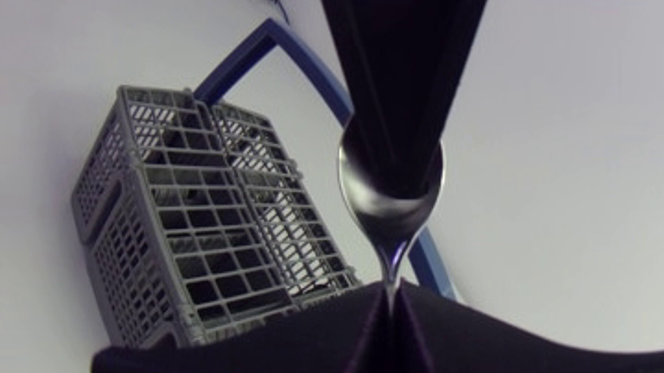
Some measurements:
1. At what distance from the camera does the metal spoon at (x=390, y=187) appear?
112 mm
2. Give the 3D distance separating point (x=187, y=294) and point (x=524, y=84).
659 mm
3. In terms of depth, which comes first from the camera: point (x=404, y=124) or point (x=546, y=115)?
Point (x=404, y=124)
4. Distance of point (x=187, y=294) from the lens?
205 mm
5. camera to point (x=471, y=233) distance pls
725 mm
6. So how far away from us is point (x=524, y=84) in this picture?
663 mm
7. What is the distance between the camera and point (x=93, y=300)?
266 mm
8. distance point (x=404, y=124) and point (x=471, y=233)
675 mm
